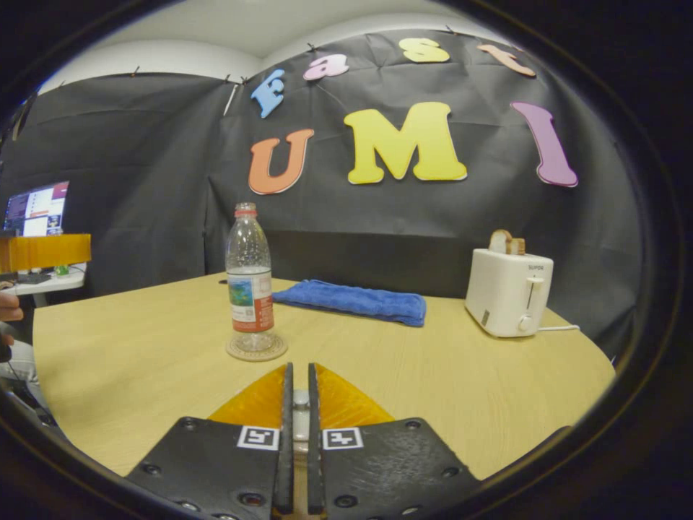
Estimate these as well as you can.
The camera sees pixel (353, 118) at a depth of 0.634 meters.
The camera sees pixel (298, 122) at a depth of 0.743 meters.
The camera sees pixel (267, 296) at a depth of 0.278 meters.
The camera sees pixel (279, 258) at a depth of 0.751 meters.
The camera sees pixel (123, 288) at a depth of 0.633 meters.
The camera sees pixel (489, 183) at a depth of 0.466 meters.
